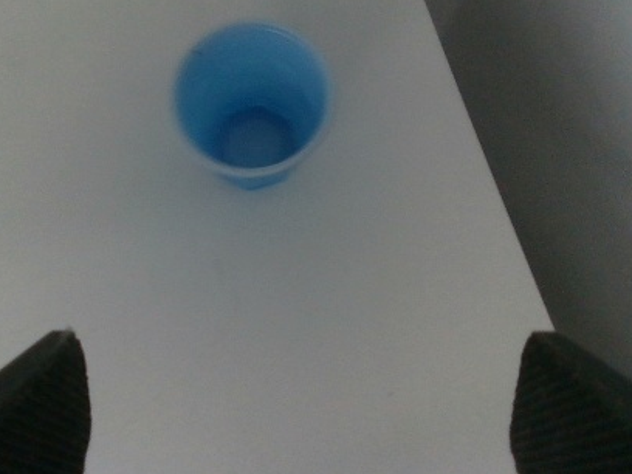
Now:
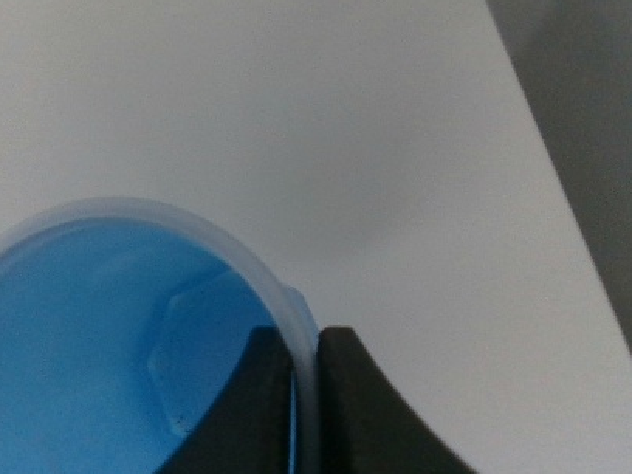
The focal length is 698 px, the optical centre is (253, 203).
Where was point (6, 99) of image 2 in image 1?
out of view
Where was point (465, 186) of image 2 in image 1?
[369, 37]
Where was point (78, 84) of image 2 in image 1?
out of view
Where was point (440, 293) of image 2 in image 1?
[353, 95]
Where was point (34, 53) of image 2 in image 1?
out of view
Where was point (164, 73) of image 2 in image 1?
out of view
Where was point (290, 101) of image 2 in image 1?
out of view
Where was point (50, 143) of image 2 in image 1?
[122, 9]
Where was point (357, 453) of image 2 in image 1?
on the gripper
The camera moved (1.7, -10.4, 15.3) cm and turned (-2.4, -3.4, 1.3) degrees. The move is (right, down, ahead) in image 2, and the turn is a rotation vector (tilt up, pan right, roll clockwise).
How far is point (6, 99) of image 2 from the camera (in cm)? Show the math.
Match in image 1: out of view, so can't triangulate
Estimated depth ≈ 24.3 cm
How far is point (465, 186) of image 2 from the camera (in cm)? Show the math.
Match in image 1: (369, 37)
Lens distortion: small
Corrected for the turn = (369, 37) rotated by (2.4, 3.4, -1.3) degrees = (409, 0)
Shift in y = 0 − 186 = -186 px
Pixels from centre = 0 − 203 = -203 px
Depth = (focal length × move down − pixels from centre × move ahead) ÷ shift = (698 × (-10.4) − (-203) × 15.3) ÷ (-186) = (-7259.2 − (-3105.9)) ÷ (-186) = -4153.3 ÷ (-186) = 22.3 cm
